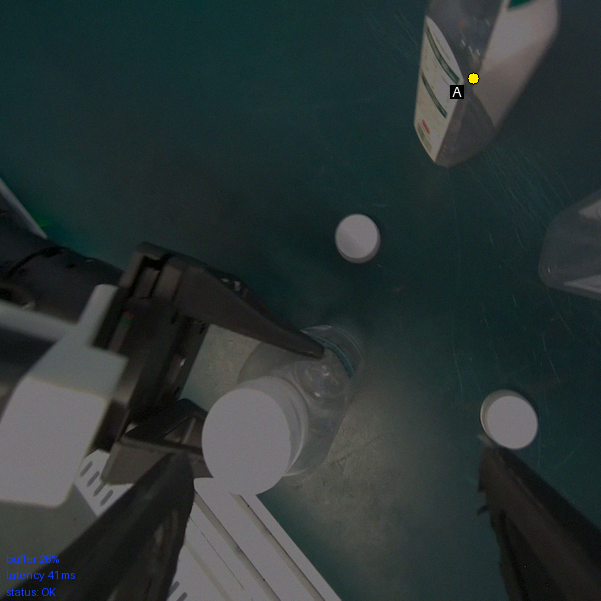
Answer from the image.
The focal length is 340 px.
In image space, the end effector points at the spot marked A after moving up.
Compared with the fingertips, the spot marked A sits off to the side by 0.082 m right.
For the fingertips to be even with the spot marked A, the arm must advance 0.165 m.
